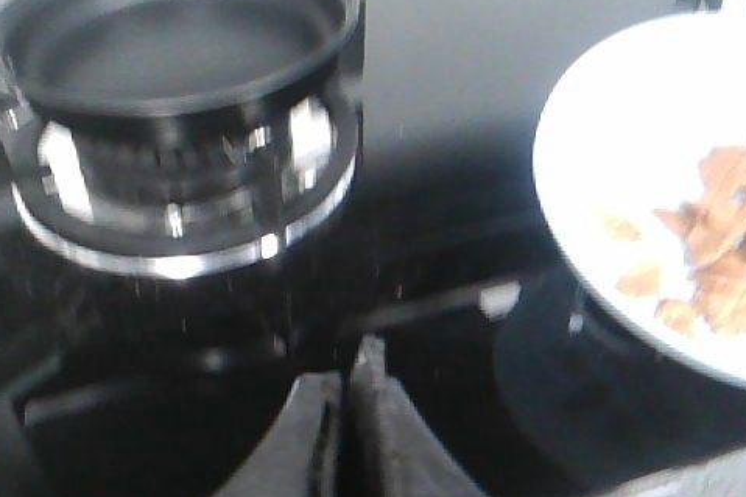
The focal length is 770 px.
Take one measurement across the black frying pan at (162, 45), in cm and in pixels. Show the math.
Actual size ≈ 15.4 cm
Edges: (4, 80), (357, 5)
Apparent size = √((357 − 4)² + (80 − 5)²) = 361 px
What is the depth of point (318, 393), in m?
0.103
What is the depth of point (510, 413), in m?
0.296
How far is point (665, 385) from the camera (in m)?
0.305
